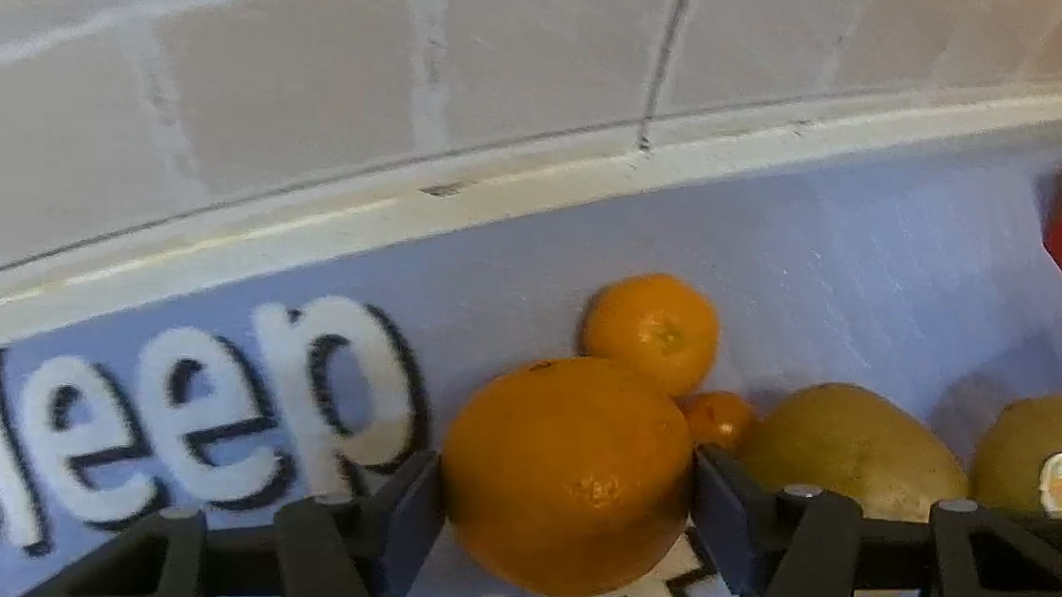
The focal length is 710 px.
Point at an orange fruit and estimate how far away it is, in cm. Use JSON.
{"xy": [565, 462], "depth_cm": 13.2}
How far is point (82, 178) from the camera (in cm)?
16.4
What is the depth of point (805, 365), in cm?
22.8
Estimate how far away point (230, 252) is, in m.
0.202
